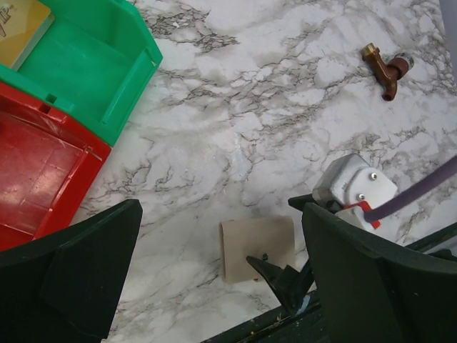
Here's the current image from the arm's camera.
Facing the lens head-on, would the green tray located at (93, 63) be off to your left or right?

right

Is the red tray located at (53, 158) neither left of the centre nor in the exact middle of the photo?

no

After spinning the image half a turn, is the green tray located at (93, 63) on the right-hand side?

yes

